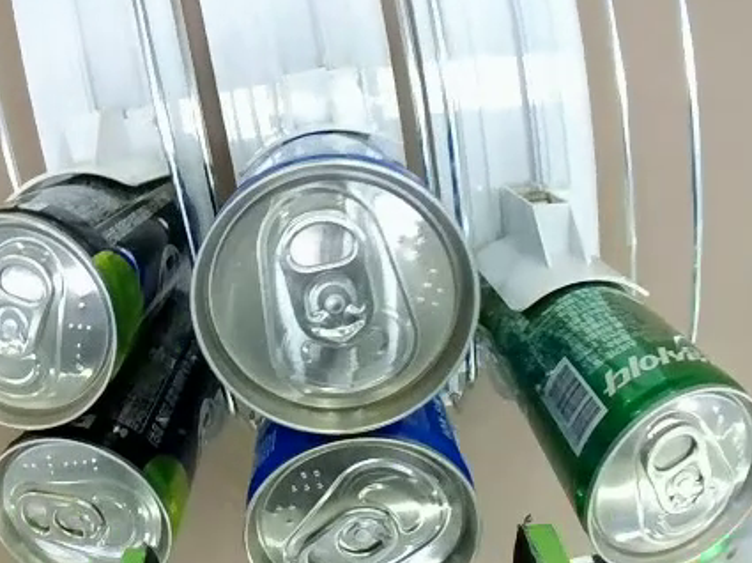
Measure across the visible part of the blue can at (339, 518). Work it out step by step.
Actual size ≈ 4.9 cm
Opposite edges: (247, 531), (475, 501)
Apparent size = √((475 − 247)² + (531 − 501)²) = 230 px
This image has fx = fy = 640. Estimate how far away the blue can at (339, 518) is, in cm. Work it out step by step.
Distance from the camera = focal length × actual size ÷ apparent size = 640 × 4.9 ÷ 230 = 13.6 cm
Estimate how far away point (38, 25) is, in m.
0.209
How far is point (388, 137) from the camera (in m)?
0.225
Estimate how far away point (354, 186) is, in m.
0.105
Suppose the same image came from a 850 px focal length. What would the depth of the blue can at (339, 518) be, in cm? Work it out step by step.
Distance from the camera = focal length × actual size ÷ apparent size = 850 × 4.9 ÷ 230 = 18.1 cm
